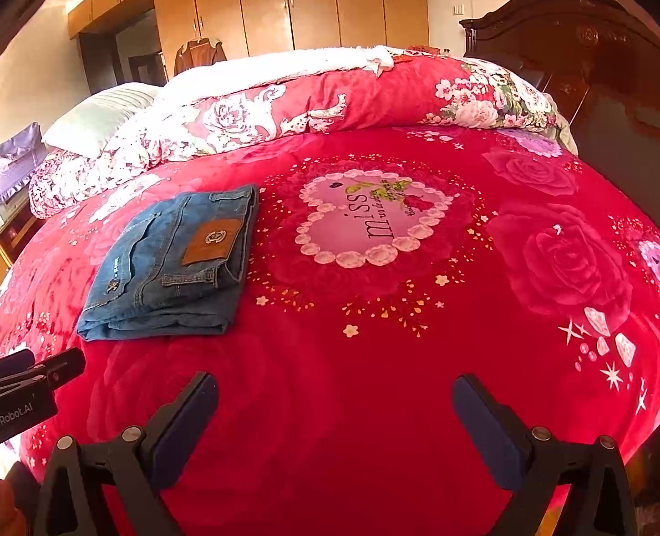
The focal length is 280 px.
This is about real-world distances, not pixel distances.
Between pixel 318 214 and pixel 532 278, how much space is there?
0.890 ft

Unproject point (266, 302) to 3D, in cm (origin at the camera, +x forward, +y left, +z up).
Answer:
(26.0, 6.0, -3.2)

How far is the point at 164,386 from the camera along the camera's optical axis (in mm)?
199

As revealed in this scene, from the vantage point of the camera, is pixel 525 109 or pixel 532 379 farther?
pixel 525 109

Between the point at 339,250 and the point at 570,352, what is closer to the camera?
the point at 570,352

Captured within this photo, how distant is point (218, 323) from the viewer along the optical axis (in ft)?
0.76

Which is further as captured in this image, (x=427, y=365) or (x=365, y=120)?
(x=365, y=120)

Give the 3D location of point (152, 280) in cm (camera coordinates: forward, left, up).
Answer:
(24.7, 18.2, -0.9)

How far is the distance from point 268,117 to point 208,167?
18.3cm

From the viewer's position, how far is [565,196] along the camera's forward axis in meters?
0.37

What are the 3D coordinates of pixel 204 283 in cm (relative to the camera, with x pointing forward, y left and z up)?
(23.7, 11.4, -1.3)

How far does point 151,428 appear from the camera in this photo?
0.206 feet

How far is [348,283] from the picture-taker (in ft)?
0.88

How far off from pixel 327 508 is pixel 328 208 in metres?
0.33

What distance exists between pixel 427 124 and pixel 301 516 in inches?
31.74

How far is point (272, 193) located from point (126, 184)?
1.822 feet

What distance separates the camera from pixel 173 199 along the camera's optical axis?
14.56 inches

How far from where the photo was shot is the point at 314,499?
0.13 m

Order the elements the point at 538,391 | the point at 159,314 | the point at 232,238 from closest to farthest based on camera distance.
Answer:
the point at 538,391 < the point at 159,314 < the point at 232,238

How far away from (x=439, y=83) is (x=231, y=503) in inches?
31.67

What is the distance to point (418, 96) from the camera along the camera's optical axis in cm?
55.6

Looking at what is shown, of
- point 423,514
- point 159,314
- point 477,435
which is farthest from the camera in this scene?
point 159,314

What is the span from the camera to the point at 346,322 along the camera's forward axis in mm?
235
